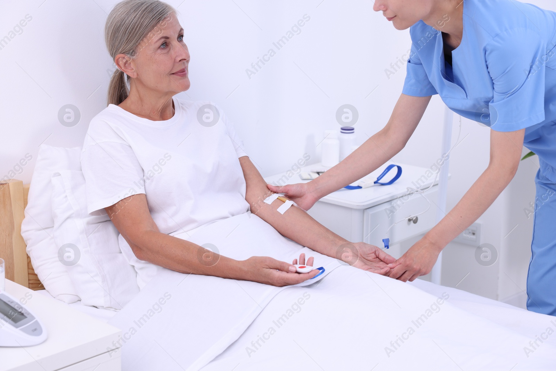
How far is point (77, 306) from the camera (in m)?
1.270
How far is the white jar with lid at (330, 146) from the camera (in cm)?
211.7
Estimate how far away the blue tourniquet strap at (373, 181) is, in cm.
197.4
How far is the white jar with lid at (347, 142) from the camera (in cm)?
215.6
